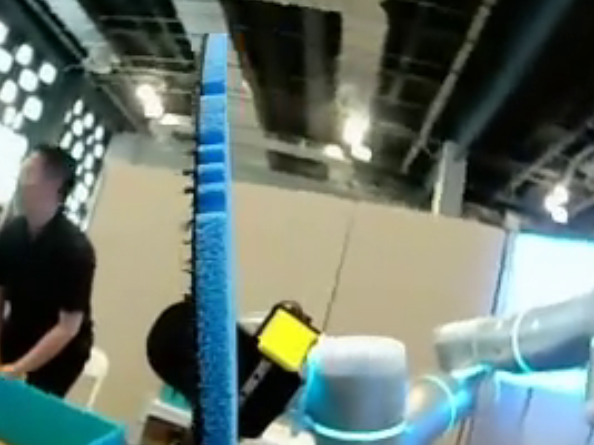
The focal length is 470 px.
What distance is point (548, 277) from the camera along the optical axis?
6.097 ft

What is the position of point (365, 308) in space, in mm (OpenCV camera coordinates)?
(354, 425, 2340)

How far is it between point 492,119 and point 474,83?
54.1 cm

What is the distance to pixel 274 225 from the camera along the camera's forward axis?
2561mm

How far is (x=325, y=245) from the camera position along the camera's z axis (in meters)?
2.476

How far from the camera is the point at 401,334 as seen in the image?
2.258 m

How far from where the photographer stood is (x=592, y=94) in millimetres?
4802

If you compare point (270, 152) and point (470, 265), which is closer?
point (470, 265)

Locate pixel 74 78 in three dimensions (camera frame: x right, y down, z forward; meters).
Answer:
(-3.689, -2.563, 7.158)

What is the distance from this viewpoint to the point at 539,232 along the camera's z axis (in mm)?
1929

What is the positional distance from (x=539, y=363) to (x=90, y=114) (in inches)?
306.87

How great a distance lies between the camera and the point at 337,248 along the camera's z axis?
2.459 meters

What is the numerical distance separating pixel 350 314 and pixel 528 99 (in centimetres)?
450.8

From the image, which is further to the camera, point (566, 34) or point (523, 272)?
point (566, 34)

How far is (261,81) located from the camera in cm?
679.1

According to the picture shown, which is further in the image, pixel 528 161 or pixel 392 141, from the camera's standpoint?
pixel 392 141

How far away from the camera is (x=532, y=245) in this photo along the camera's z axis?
1.932m

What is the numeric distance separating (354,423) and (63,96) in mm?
8050

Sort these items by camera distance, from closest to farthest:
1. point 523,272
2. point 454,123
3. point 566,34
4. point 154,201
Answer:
point 523,272 < point 154,201 < point 566,34 < point 454,123

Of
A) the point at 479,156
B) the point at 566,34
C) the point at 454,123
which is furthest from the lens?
the point at 479,156

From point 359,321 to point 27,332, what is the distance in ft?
5.151

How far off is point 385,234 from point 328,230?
0.308 meters

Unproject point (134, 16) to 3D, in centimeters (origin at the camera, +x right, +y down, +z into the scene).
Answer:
(-214.8, -295.1, 588.0)
